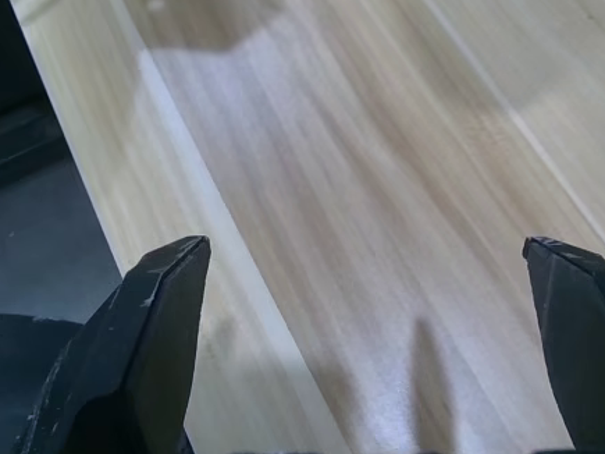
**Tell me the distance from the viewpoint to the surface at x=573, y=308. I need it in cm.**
10.1 cm

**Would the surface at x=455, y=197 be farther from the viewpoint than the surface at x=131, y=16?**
no

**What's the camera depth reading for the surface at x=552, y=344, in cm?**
10.9 cm

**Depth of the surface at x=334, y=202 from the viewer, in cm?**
24.0 cm

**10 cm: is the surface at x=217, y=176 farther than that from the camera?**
yes

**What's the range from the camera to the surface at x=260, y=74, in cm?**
26.6 cm

